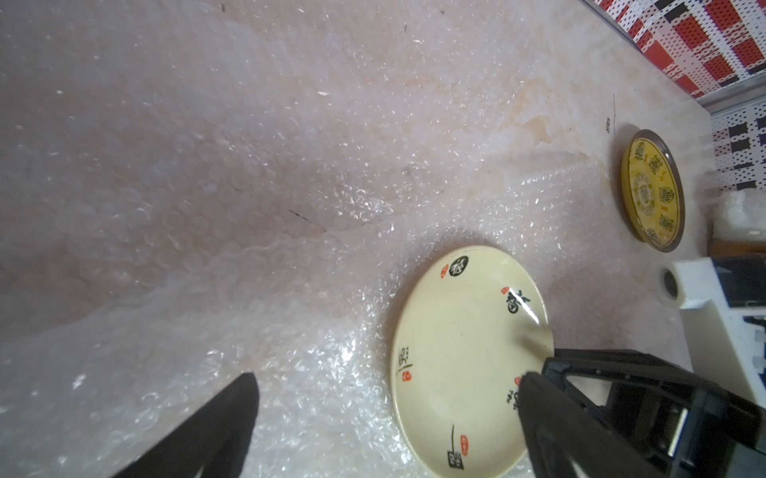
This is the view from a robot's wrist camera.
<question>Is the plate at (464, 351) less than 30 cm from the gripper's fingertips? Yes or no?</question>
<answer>yes</answer>
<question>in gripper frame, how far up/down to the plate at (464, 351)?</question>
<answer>7.8 cm down</answer>
